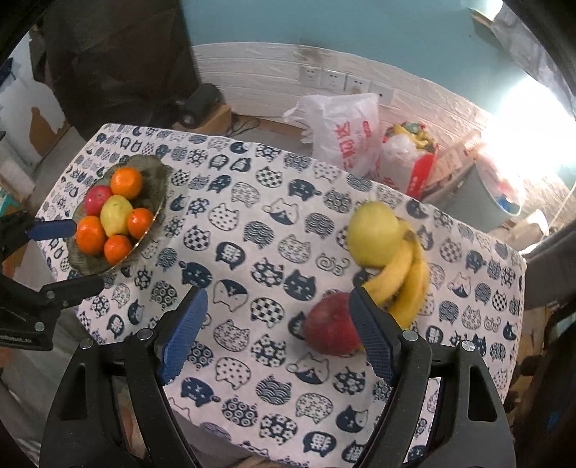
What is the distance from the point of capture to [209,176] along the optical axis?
1.144 ft

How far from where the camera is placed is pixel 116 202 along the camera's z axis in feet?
0.943

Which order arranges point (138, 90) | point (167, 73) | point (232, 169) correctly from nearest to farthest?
1. point (232, 169)
2. point (138, 90)
3. point (167, 73)

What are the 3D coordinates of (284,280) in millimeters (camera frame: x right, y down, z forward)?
(8, 59, 276)

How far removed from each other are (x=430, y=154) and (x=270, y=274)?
58.9 cm

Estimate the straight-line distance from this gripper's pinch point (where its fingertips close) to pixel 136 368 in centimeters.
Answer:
9.1

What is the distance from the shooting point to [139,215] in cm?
28.3

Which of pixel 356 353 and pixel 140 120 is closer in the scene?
pixel 356 353

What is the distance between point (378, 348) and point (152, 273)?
294mm

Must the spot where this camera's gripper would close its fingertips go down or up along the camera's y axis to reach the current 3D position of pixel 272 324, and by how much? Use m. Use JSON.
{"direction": "down", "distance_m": 0.074}

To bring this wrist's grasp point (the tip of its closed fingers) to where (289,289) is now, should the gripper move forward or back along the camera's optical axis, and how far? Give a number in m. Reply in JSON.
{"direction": "forward", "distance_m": 0.143}

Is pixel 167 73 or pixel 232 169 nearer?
pixel 232 169

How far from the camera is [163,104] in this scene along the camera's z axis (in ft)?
2.433

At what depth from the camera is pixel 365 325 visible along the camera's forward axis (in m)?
0.090

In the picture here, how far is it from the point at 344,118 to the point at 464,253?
537 mm

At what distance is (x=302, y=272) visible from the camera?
28.0 cm

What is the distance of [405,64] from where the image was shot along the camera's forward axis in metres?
0.454

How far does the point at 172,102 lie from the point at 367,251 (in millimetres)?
968

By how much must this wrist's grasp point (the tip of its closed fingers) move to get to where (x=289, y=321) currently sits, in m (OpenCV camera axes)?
(0.012, 0.071, 0.126)

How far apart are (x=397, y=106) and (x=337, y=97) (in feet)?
0.719

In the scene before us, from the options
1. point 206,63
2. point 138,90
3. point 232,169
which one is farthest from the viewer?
point 206,63

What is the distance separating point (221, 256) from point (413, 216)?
28.3 cm

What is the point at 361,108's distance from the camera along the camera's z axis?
0.599m

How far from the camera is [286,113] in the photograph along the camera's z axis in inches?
26.18

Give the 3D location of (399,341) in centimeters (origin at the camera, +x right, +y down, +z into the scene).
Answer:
(4.6, 4.1, 6.9)

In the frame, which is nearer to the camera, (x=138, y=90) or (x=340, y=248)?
(x=340, y=248)

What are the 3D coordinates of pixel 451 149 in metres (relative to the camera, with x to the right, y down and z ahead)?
(0.610, -0.295, 0.566)
